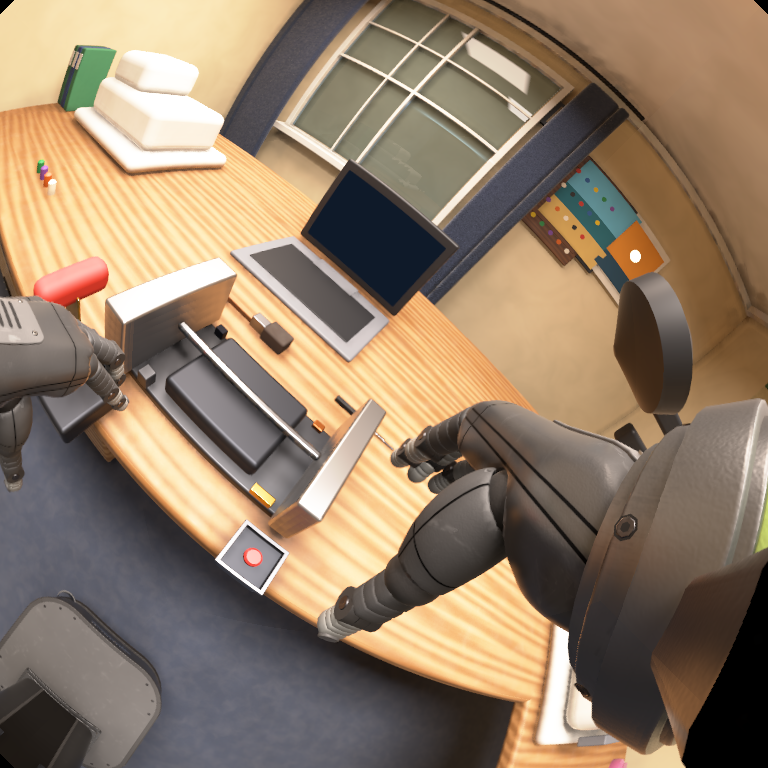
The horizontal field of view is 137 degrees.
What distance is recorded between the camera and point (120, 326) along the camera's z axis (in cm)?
32.0

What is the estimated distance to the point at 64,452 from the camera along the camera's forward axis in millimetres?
744

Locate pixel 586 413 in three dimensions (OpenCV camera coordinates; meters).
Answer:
(1.771, 0.258, 2.419)

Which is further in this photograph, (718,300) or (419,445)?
(718,300)

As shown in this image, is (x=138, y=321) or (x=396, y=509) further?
(x=396, y=509)

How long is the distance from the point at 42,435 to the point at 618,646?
1.480m

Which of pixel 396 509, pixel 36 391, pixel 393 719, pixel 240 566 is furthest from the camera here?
pixel 393 719

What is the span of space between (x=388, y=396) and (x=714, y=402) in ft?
8.096

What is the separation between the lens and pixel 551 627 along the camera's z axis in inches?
25.18

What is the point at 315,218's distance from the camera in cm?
94.1

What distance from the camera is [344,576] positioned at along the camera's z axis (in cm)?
45.6

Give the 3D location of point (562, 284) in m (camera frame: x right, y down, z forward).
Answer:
(1.302, -0.726, 2.018)

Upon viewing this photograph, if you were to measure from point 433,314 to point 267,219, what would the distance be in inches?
29.56

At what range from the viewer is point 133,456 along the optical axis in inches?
14.03

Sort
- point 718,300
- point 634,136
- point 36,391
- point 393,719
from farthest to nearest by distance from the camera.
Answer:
point 718,300, point 634,136, point 393,719, point 36,391

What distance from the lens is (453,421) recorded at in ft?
0.417

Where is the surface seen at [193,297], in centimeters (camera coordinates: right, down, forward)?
(-29.9, -13.6, 43.1)

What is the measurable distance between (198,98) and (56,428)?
8.964ft

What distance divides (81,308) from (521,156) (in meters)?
2.178

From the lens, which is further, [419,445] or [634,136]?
[634,136]

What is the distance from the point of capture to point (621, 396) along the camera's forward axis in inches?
87.42

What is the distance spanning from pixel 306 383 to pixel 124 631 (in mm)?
1051

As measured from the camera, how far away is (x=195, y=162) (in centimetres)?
83.7
